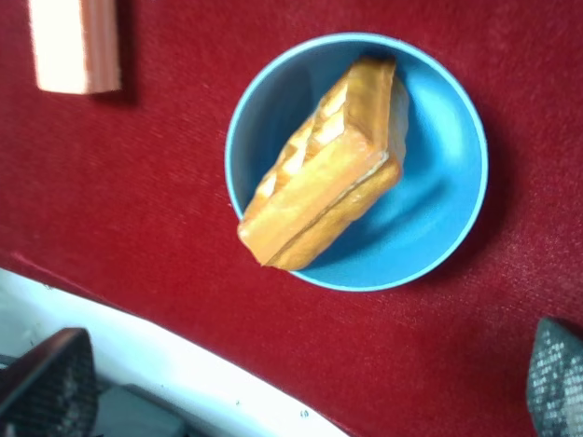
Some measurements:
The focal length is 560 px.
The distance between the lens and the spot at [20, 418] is 0.093 m.
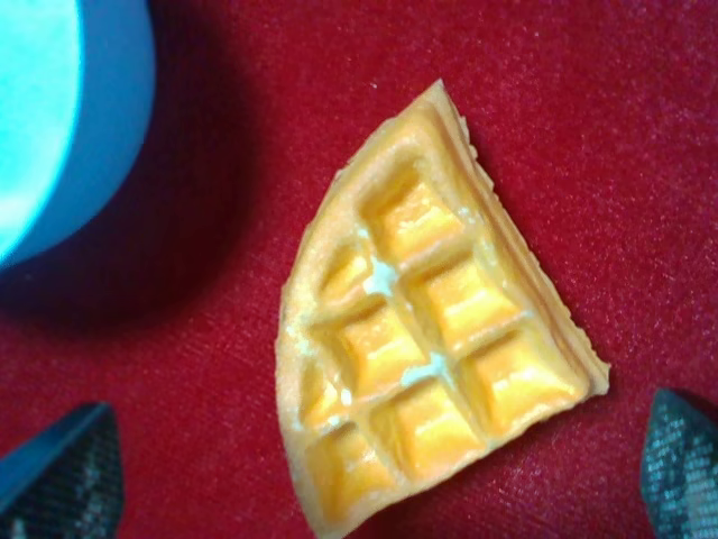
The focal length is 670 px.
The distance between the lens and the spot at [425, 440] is 0.164 m.
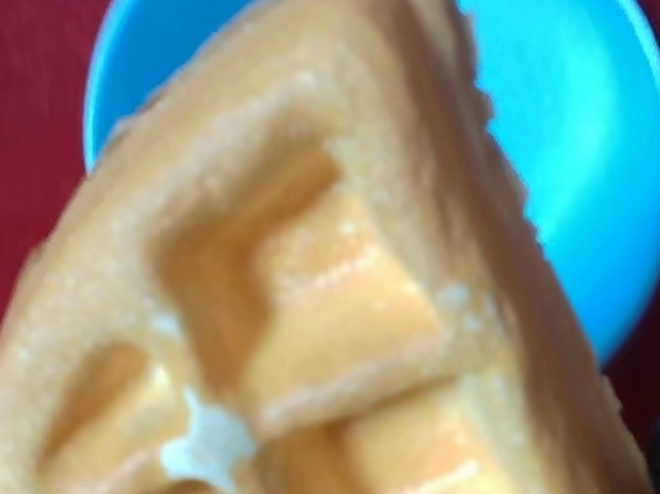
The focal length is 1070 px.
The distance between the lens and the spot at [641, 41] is 0.197 m.
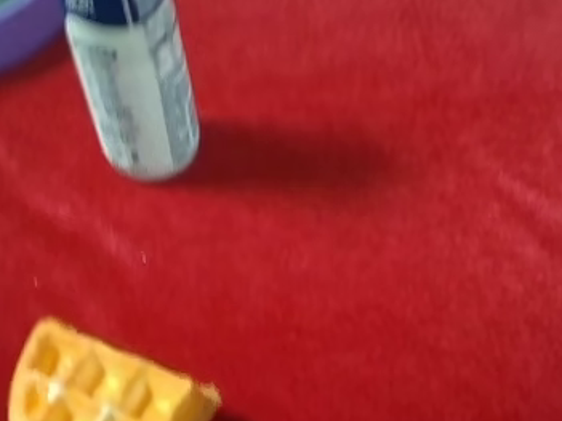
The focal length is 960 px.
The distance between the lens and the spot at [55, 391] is 0.375 m.
